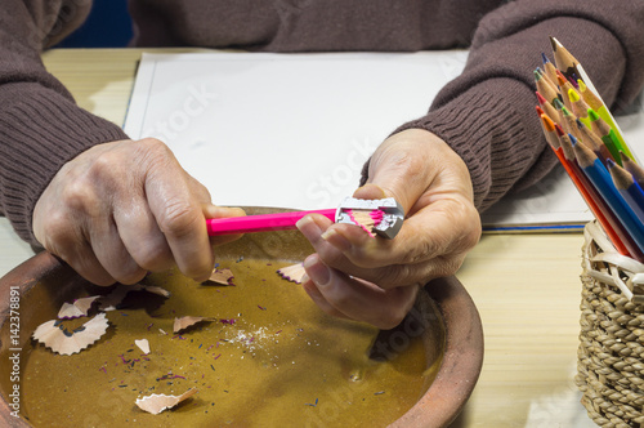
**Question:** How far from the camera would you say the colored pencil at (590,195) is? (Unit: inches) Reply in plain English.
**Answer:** From the lens, the colored pencil at (590,195) is about 17.2 inches away.

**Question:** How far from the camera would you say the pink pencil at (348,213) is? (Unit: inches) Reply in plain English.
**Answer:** From the lens, the pink pencil at (348,213) is about 17.4 inches away.

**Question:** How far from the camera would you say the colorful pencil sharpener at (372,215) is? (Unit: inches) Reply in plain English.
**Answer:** From the lens, the colorful pencil sharpener at (372,215) is about 17.3 inches away.

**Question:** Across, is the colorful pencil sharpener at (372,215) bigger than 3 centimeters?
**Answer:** no

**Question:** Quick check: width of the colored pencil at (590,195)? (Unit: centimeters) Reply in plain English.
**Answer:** Measured across, the colored pencil at (590,195) comes to 0.6 centimeters.

